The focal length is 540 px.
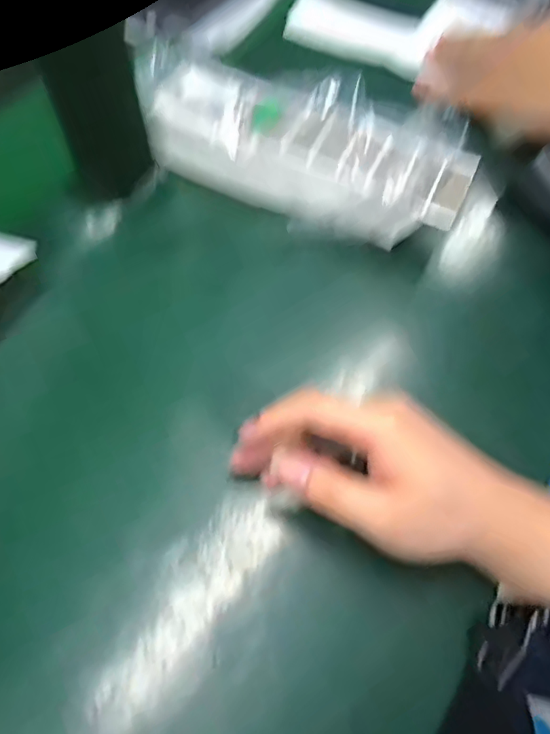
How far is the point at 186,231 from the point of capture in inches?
16.82

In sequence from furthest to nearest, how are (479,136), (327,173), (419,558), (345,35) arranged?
(345,35) → (479,136) → (327,173) → (419,558)

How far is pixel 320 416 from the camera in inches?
10.51

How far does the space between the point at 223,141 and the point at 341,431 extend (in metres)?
0.242

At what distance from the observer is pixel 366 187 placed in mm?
376

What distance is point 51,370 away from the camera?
40.2cm

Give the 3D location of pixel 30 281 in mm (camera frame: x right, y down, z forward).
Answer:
(-175, -62, 389)

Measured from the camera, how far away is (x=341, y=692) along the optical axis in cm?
27.7

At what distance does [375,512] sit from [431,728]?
0.360 ft

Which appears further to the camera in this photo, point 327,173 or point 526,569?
point 327,173

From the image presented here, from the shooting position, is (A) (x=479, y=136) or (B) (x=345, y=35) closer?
(A) (x=479, y=136)

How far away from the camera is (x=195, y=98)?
1.302ft

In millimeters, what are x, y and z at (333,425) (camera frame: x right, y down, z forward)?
(29, 28, 265)

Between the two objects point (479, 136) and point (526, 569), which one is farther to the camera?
point (479, 136)

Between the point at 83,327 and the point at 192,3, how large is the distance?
369mm

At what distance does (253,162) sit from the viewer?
392 millimetres

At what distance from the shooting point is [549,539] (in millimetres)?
271

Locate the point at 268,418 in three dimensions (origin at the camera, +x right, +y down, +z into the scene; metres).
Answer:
(-0.003, 0.026, 0.274)

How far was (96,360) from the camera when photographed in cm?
41.9

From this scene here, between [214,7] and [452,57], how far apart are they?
0.242m

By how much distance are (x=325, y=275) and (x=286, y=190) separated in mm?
80

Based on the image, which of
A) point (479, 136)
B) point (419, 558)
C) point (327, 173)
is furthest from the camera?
point (479, 136)

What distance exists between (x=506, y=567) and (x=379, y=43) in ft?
1.716
